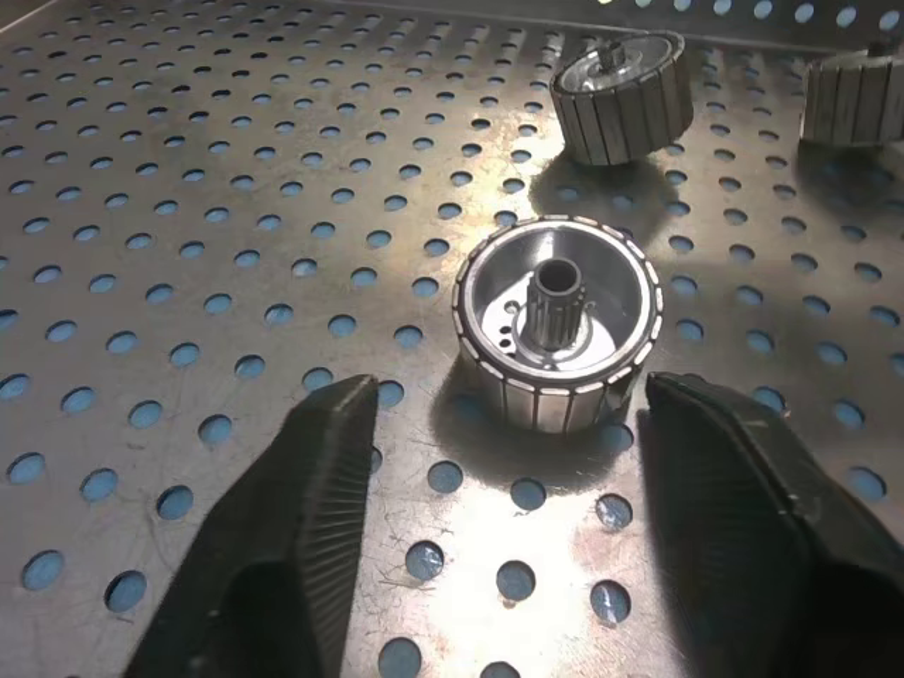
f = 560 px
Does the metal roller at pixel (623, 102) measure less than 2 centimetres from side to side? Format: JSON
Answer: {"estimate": false}
